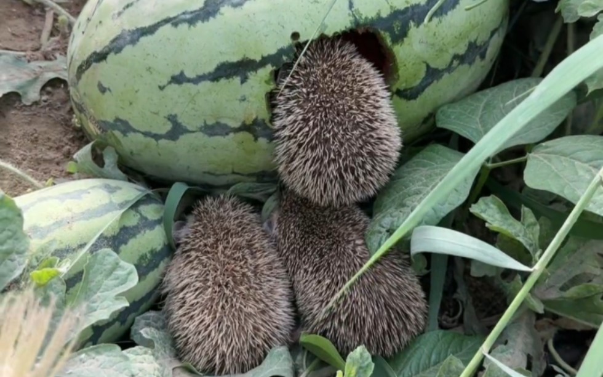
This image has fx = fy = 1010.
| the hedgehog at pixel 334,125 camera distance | 97.8 cm. |
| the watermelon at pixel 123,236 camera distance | 99.6 cm. |
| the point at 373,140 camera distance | 98.1 cm. |
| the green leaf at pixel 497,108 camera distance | 104.3 cm. |
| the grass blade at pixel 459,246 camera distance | 90.8 cm. |
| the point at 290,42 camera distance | 97.4 cm. |
